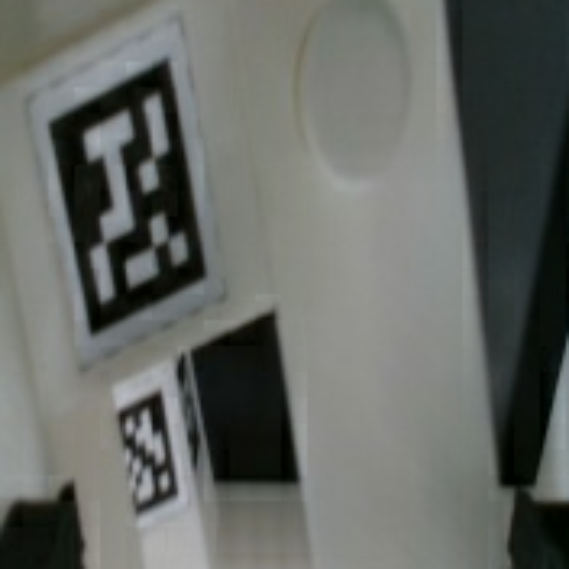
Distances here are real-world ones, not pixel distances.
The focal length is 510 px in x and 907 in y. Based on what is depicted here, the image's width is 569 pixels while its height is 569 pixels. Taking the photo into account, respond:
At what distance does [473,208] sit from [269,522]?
0.108 m

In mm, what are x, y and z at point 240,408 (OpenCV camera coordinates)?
(-18, 29, 213)

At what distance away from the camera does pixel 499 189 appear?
197 mm

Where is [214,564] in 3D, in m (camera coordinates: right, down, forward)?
(-0.028, 0.063, 0.204)

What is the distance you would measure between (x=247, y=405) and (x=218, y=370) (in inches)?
0.62

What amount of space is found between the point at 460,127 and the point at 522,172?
0.090 feet

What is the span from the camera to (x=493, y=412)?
0.228 meters

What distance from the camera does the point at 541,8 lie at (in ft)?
0.587

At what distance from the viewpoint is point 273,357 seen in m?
0.207

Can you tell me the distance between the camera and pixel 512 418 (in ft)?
0.752

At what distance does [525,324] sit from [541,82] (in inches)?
2.29

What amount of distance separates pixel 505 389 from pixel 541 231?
0.043 meters

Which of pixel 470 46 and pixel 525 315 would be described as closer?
pixel 470 46

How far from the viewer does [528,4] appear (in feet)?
0.584

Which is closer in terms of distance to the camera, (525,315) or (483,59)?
(483,59)

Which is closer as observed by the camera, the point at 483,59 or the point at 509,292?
the point at 483,59

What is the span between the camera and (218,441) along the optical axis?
0.216 m

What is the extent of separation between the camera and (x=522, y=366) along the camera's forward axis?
221 millimetres

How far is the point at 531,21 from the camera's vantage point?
7.08 inches

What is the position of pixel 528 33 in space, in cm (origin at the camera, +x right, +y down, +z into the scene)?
(8.4, -4.9, 18.1)

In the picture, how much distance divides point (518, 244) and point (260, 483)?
11.9cm
